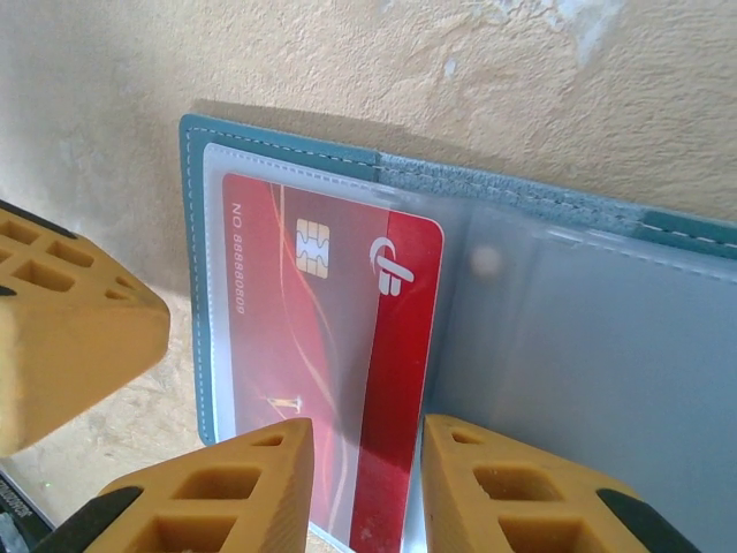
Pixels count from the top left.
Along the line the hand is pointing, how far ahead of the fingertips does the red credit card near (334, 275) lie? (Unit: centimetres) 1.4 centimeters
Which way and how far, horizontally and vertically, to line the fingers up with the red credit card near (334, 275)? (Unit: centimetres) Left: 0.7 centimeters; up: 3.0 centimeters
Work out how much the end effector should move sideways and vertically to point at the card holder near (584, 342). (Unit: centimetres) Right: 3.5 centimeters; up: 2.9 centimeters
I'd like the distance from the camera to the card holder near (584, 342). (Unit: centimetres) 7.4 centimeters
